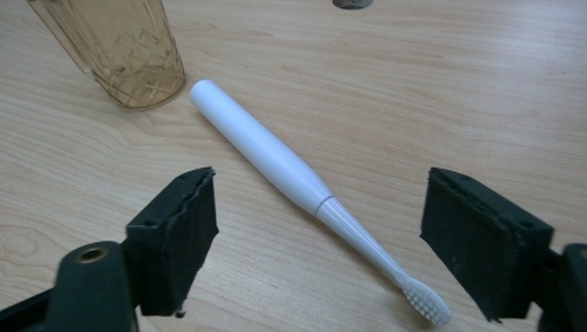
depth from camera for the toothbrush near 284,166 Answer: 7.3 inches
Which has the larger distance to the camera, the spot at 373,295 or the spot at 234,222? Answer: The spot at 234,222
Can you tell how far the spot at 288,50 is from the camera? Answer: 12.1 inches
Looking at this photo, what's the depth of the spot at 547,91? Answer: 9.5 inches
Can you tell how far the spot at 22,213 is from the camera? Answer: 8.0 inches
i need the depth for the spot at 20,134 Answer: 10.0 inches
Please compute the straight-line distance between the toothbrush near 284,166 and the spot at 234,222. Answer: 1.8 inches
